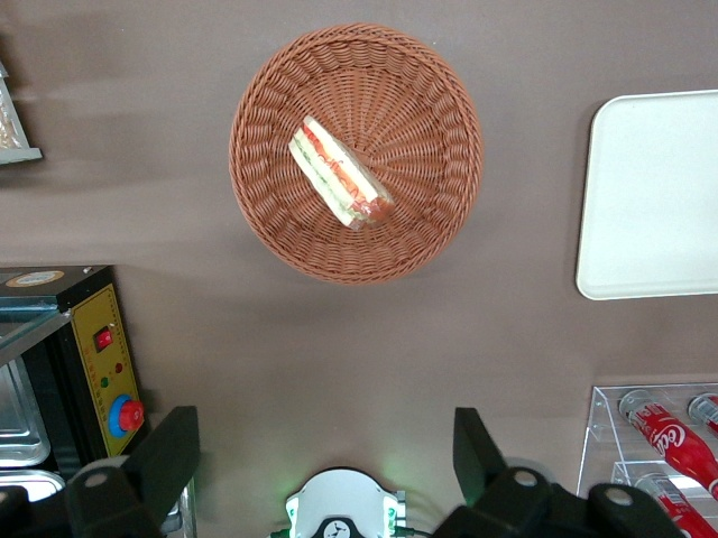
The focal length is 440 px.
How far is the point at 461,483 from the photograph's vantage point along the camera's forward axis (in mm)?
134

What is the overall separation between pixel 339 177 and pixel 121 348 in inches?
16.08

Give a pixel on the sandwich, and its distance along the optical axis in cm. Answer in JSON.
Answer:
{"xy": [336, 174], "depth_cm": 46.5}

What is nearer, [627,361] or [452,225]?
[452,225]

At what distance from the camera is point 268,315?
62.7 centimetres

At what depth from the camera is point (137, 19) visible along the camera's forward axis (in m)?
0.50

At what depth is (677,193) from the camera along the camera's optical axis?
561mm

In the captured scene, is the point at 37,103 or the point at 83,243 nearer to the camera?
the point at 37,103

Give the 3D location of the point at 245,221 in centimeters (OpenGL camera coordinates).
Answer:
(-15.6, 7.2, -58.1)

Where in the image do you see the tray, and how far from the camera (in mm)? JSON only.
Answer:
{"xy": [655, 189], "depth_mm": 561}

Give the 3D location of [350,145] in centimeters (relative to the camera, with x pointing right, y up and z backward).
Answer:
(-1.4, 15.7, -52.6)

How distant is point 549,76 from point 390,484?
0.65 meters

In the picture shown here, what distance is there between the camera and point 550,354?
64.3 centimetres

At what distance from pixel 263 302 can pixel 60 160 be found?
1.040 ft

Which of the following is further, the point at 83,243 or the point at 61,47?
the point at 83,243

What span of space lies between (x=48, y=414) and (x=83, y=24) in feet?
1.54

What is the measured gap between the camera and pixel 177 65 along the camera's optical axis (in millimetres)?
519

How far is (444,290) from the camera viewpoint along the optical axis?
611 millimetres

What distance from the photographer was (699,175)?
553mm

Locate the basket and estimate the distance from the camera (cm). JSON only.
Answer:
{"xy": [426, 223], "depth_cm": 55.4}
